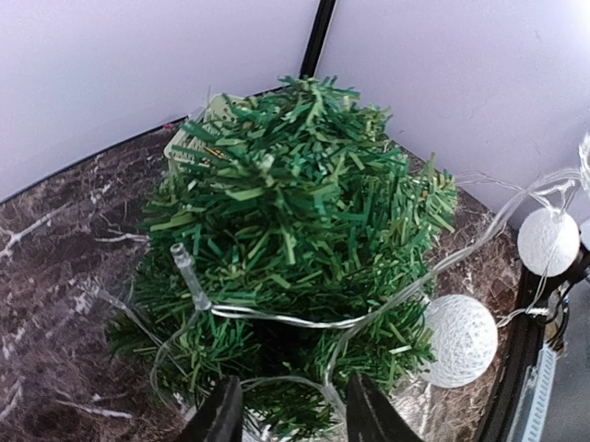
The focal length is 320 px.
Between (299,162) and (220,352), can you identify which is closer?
(299,162)

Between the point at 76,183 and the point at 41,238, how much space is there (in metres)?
0.114

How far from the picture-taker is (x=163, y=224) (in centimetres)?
10.9

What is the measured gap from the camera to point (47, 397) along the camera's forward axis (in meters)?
0.225

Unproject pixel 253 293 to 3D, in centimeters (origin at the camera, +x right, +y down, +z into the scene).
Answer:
(-1.1, 2.4, 10.3)

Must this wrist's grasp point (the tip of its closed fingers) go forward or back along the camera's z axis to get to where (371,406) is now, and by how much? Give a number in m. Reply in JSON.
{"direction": "back", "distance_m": 0.025}

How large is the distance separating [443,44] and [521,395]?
0.709 m

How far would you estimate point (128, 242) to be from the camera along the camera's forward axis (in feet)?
1.238

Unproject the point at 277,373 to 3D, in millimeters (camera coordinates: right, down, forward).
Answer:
(-4, 67, 129)

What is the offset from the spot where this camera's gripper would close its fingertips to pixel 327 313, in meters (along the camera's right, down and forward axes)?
(0.014, -0.017, 0.030)

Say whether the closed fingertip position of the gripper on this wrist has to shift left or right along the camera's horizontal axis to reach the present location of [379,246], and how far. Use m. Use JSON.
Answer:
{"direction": "right", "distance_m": 0.033}

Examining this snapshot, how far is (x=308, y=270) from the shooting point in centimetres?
10.7

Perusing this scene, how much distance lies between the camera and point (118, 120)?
0.500m

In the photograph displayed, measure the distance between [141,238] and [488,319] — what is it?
390 mm

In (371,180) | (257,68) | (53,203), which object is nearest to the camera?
(371,180)

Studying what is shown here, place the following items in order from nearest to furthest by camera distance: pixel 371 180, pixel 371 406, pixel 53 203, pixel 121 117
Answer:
pixel 371 406 → pixel 371 180 → pixel 53 203 → pixel 121 117

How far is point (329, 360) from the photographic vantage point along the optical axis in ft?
0.396

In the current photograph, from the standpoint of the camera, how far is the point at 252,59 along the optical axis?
0.669m

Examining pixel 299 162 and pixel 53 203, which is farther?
pixel 53 203

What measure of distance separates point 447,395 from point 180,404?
0.316 m

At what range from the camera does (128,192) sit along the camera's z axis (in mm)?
432

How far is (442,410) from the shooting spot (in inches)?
12.10

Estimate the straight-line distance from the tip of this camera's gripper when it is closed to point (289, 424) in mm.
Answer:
56

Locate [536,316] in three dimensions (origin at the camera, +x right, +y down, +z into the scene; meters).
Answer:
(0.444, 0.168, 0.425)

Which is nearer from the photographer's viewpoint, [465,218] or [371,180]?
[371,180]

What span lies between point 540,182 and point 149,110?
0.850m
